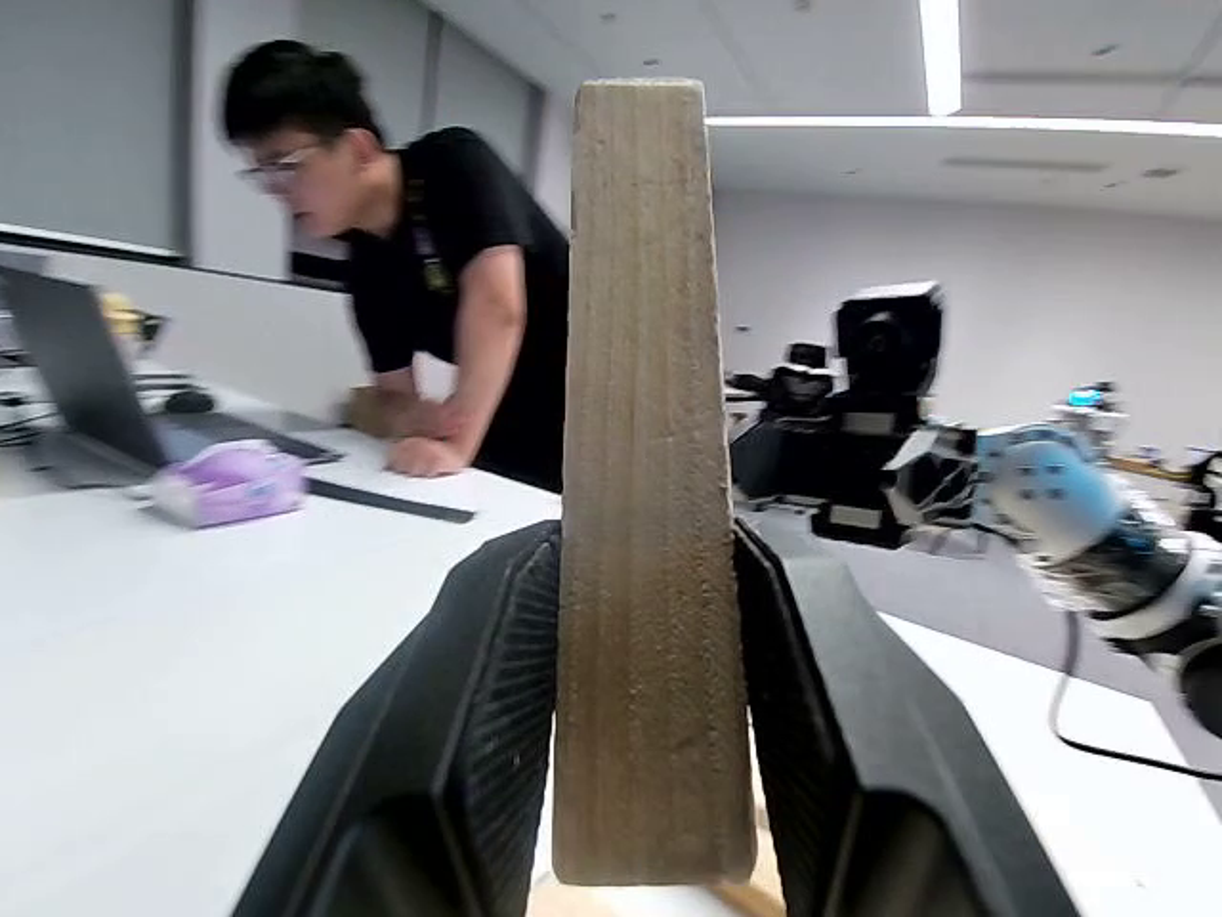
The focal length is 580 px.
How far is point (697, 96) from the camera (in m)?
0.119
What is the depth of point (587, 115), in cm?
11.8
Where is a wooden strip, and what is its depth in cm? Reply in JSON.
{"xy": [652, 715], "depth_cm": 8.3}
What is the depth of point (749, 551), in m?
0.083
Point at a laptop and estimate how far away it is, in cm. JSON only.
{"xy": [111, 444], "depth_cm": 78.7}
